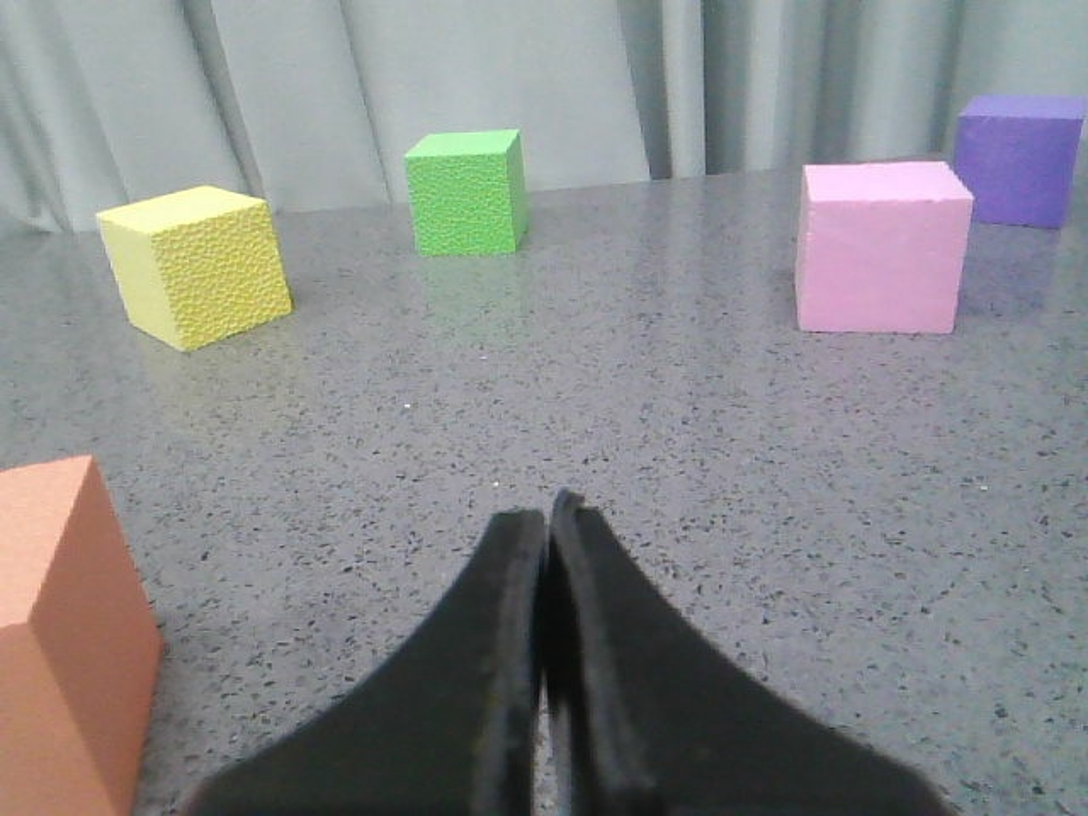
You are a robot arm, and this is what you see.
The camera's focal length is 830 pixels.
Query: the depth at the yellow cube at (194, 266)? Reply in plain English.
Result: It's 0.395 meters away.
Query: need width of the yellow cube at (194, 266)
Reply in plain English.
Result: It's about 0.085 meters across.
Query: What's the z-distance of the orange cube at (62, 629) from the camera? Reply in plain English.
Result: Maybe 0.166 meters.
